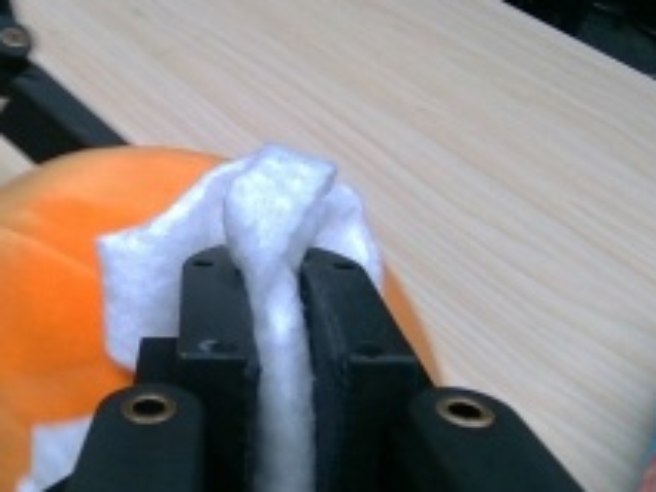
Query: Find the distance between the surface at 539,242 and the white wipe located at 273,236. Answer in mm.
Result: They're about 274 millimetres apart.
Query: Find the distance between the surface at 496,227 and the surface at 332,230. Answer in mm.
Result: They're about 245 millimetres apart.
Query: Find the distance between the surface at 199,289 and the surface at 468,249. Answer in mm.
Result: They're about 259 millimetres apart.
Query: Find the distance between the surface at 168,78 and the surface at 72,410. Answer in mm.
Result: They're about 296 millimetres apart.
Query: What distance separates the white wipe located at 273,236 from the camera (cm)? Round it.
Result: The depth is 10 centimetres.
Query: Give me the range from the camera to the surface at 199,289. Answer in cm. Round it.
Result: Estimated at 9 centimetres.
